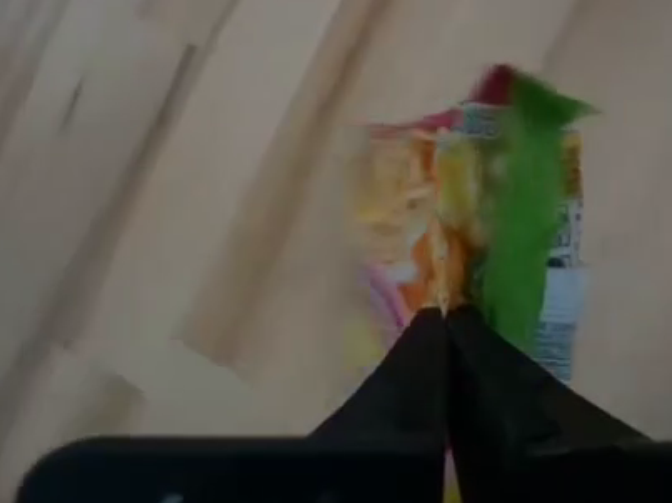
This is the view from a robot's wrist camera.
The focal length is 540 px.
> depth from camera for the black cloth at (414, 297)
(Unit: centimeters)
Black cloth not found
